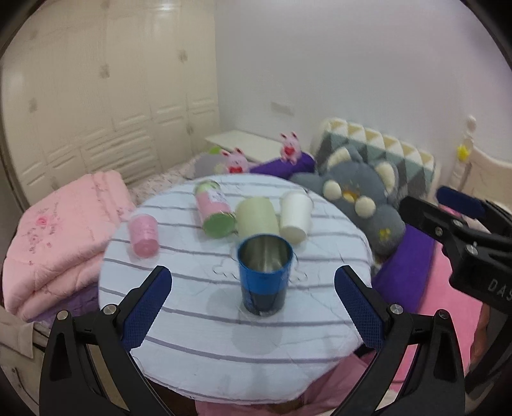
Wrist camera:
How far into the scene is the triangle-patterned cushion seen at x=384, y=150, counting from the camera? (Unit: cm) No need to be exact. About 79 cm.
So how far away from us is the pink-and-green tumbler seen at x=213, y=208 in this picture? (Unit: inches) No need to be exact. 14 in.
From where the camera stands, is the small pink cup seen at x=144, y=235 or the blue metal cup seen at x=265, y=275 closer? The blue metal cup sits closer.
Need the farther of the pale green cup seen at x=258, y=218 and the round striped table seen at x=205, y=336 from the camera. It's the pale green cup.
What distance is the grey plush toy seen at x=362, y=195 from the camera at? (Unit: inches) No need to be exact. 30 in.
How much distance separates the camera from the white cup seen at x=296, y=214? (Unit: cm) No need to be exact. 36 cm from the camera.
